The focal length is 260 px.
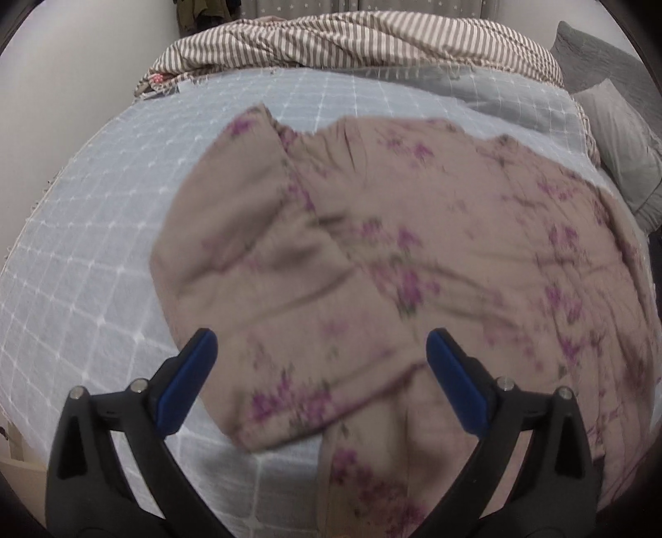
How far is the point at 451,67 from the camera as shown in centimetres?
47.2

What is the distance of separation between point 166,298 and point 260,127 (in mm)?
186

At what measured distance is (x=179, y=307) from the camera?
0.192 metres

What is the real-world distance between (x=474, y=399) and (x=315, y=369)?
4.44 inches

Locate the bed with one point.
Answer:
(83, 231)

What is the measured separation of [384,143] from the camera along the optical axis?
29.8cm

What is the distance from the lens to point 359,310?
0.175m

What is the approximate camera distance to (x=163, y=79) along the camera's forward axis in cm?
59.9

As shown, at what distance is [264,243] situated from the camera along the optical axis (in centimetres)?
20.4

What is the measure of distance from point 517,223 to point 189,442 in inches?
15.71

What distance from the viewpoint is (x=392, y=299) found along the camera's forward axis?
175 millimetres

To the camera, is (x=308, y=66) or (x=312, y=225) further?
(x=308, y=66)

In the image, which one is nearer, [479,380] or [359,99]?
[479,380]

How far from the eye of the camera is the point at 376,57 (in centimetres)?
51.8

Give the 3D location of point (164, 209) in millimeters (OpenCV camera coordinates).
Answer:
(-205, -68, 285)

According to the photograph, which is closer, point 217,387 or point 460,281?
point 217,387

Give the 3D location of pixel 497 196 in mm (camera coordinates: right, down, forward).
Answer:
(225, -81, 258)

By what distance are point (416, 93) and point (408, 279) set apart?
1.920 ft
